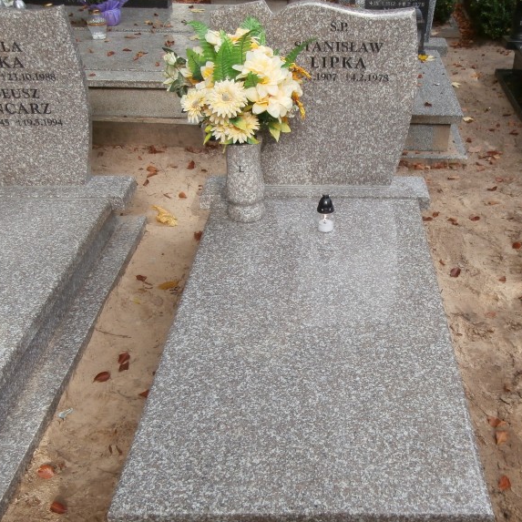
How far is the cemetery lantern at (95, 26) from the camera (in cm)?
422.2
